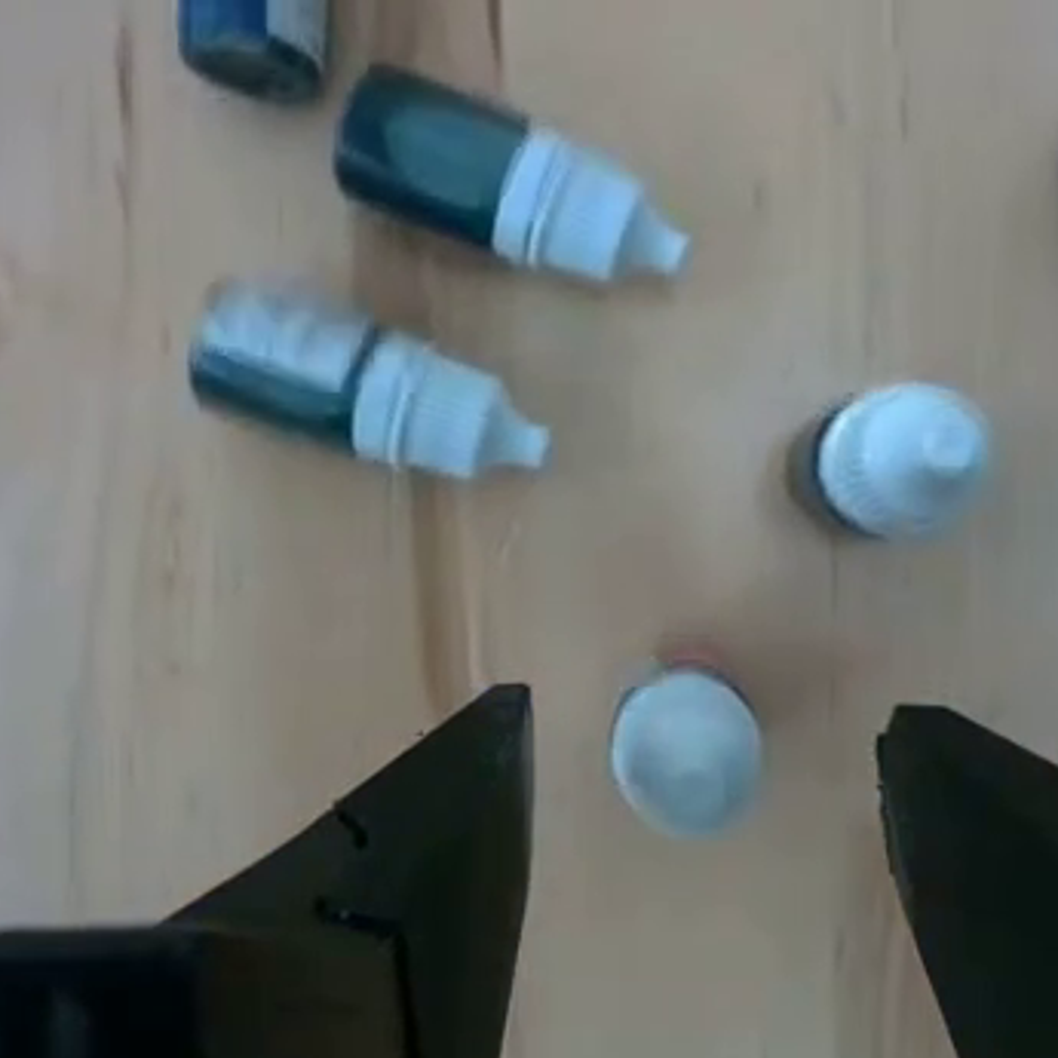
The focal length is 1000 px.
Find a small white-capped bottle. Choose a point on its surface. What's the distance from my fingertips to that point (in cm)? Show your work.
Where the fingertips would meet: at (720, 735), depth: about 11.0 cm
Small white-capped bottle: at (295, 363), depth: about 12.9 cm
Ahead = object depth - fingertip depth = 12.9 - 11.0 = 1.9 cm
Right of the fingertips: about -5.3 cm
Down from the fingertips: about -4.5 cm
Straight-line distance = sqrt(ahead^2 + right^2 + down^2) = sqrt(1.9^2 + (-5.3)^2 + (-4.5)^2) = 7.2 cm
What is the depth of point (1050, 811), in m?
0.077
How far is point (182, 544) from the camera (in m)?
0.148
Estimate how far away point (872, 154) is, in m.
0.146
